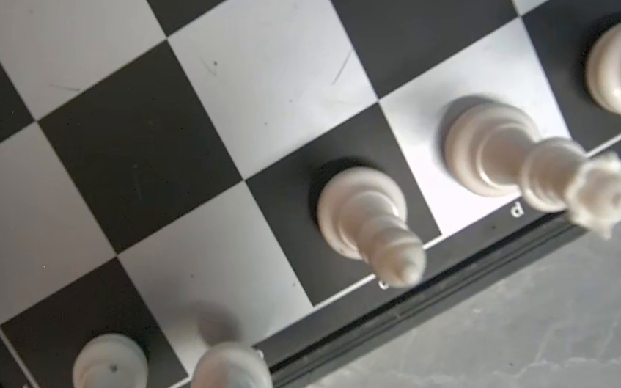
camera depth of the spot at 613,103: 12.0 cm.
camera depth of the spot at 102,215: 11.3 cm.
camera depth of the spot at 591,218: 8.8 cm.
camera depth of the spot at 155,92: 10.8 cm.
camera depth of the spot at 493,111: 11.5 cm.
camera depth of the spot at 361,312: 13.0 cm.
